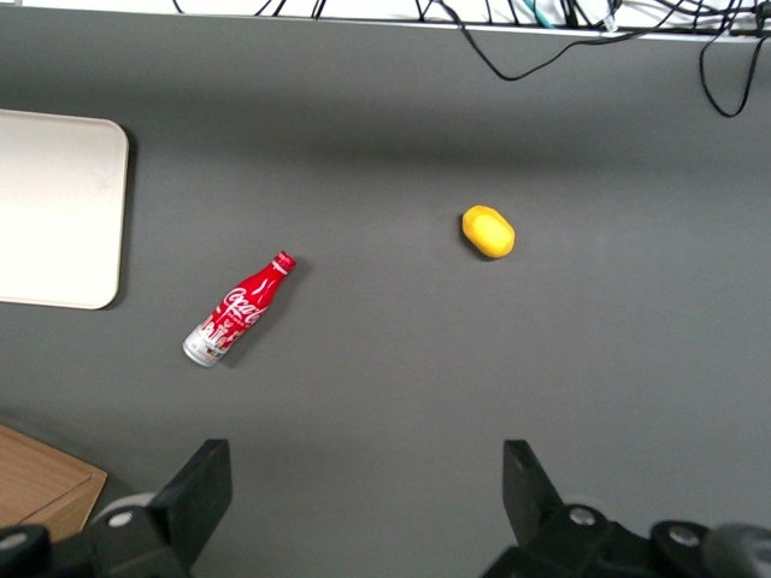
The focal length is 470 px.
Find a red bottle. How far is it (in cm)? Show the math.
Location: (247, 301)
Edges: (192, 359), (291, 257)
Size in pixels = sqrt((291 - 192)^2 + (359 - 257)^2) = 142 px
Real size: about 19.3 cm
Distance = focal length * real size / size in pixels = 470 * 19.3 / 142 = 63.9 cm
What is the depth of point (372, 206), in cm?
66.9
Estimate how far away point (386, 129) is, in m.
0.666
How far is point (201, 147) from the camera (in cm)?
66.2
